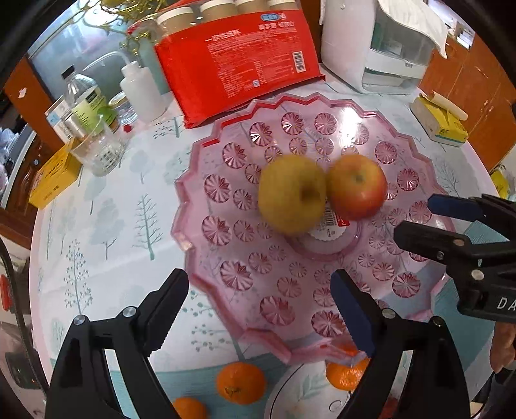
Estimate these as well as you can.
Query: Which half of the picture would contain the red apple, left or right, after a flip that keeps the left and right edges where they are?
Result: right
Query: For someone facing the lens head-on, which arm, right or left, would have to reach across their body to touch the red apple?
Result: right
